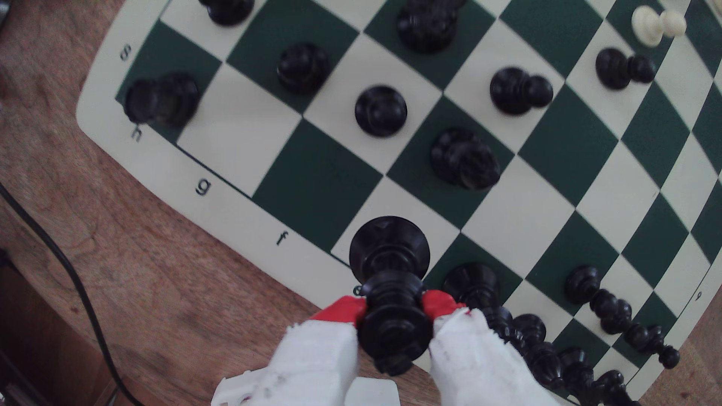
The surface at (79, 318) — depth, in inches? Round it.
7 inches

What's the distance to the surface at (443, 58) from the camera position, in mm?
164 millimeters

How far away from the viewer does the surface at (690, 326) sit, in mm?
213 millimeters

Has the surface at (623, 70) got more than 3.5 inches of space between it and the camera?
yes

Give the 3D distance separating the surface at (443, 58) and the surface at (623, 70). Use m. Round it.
0.08 meters

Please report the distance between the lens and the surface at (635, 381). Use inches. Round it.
9 inches

